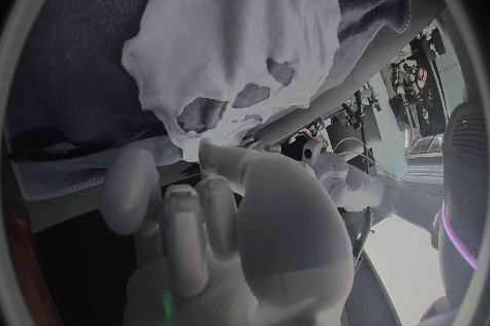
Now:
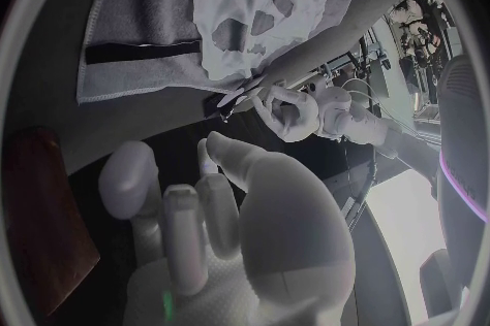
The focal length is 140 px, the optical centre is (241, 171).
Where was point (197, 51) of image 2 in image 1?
[161, 134]
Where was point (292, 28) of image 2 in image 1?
[290, 95]
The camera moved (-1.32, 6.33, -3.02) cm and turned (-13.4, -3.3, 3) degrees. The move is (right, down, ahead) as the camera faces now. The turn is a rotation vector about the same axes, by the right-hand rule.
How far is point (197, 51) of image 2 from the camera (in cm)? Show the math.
Same point in image 1: (161, 134)
Lens distortion: too large to triangulate
Depth ~ 13.0 cm
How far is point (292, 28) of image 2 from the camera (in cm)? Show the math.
Same point in image 1: (290, 95)
Lens distortion: too large to triangulate
Depth ~ 16.6 cm
